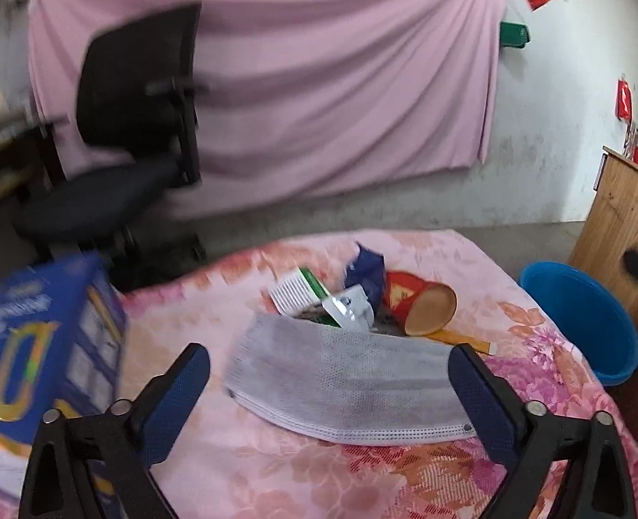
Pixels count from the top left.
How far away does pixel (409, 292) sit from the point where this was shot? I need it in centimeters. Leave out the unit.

20.9

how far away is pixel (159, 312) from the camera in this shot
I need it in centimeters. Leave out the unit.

21.5

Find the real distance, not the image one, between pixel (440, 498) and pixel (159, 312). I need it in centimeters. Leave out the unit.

24.1

